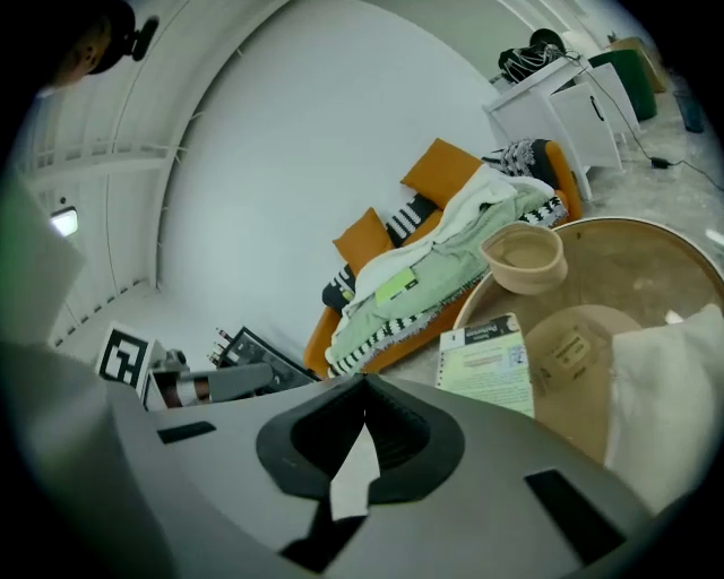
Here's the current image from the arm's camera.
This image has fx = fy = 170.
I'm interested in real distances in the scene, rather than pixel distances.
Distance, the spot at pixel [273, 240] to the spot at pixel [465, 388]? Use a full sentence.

The 3D distance between the spot at pixel [273, 240] and the spot at pixel [465, 388] comes to 152.7 cm.

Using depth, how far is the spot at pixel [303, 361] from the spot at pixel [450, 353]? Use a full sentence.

The 3D distance between the spot at pixel [303, 361] and the spot at pixel [450, 353] comes to 92.1 cm.

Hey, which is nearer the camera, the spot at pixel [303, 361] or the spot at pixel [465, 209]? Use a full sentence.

Of the spot at pixel [303, 361] and the spot at pixel [465, 209], the shallower in depth is the spot at pixel [465, 209].

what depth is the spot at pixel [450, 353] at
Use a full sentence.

The range from the camera to the spot at pixel [450, 353] is 33.1 cm.

